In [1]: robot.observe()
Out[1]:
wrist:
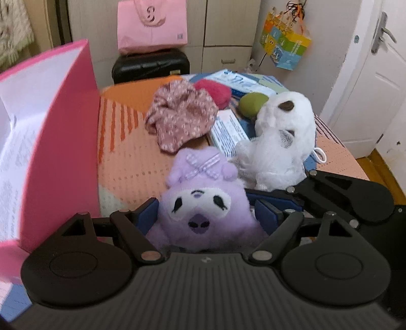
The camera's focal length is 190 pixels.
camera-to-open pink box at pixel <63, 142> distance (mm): 102
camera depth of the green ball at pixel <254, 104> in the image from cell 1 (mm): 239
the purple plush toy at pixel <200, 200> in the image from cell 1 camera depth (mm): 131
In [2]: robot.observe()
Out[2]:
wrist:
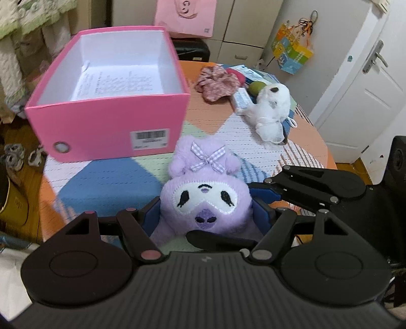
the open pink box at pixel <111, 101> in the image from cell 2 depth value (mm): 173
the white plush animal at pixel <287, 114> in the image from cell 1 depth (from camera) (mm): 178
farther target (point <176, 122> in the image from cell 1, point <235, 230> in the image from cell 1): point <176, 122> in the image from cell 1
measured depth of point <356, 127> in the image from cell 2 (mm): 996
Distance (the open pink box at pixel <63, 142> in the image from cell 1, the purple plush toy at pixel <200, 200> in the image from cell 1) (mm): 106
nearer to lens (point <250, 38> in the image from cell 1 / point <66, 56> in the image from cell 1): point <66, 56> in the image from cell 1
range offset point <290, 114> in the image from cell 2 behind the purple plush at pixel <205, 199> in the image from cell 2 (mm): 297
